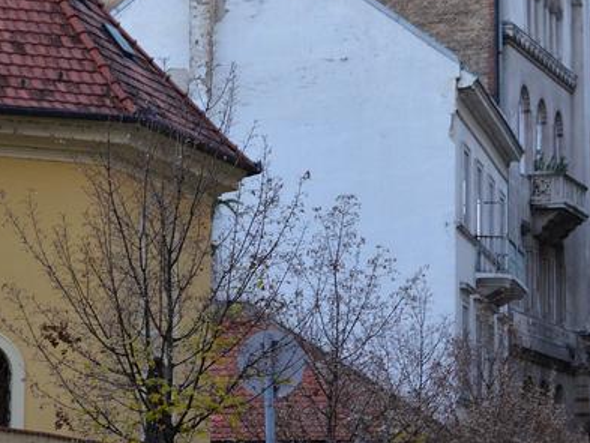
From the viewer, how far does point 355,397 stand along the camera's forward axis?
29497 millimetres

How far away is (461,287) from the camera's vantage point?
46.0 m

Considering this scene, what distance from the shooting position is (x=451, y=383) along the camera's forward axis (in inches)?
1493

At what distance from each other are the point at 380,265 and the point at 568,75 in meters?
18.2

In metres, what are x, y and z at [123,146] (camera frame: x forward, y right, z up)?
(26.40, -2.12, 0.93)

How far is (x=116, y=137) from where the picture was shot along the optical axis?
2636 centimetres

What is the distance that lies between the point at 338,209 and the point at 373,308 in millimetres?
9047

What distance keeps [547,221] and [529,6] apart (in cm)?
581

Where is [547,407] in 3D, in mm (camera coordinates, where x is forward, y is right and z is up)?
(43786, 5118, -3791)

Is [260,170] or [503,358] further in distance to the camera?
[503,358]

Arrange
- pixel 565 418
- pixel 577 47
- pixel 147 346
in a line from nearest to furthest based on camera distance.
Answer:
pixel 147 346
pixel 565 418
pixel 577 47

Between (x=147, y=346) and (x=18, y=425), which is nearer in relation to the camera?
(x=147, y=346)

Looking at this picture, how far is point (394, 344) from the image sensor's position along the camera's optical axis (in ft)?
129

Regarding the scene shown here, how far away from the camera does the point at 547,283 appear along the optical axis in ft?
197

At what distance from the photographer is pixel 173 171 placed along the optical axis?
865 inches

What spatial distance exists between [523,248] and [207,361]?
3835 cm

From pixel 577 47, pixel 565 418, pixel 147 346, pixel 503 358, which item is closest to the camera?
pixel 147 346

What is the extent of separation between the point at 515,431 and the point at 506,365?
4347 millimetres

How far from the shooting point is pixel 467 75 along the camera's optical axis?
44.4 meters

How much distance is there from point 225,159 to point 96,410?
32.5 ft

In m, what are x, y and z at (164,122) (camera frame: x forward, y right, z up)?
(26.62, -1.63, 1.24)

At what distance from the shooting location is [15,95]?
2619cm

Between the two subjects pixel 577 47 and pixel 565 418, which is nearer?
pixel 565 418
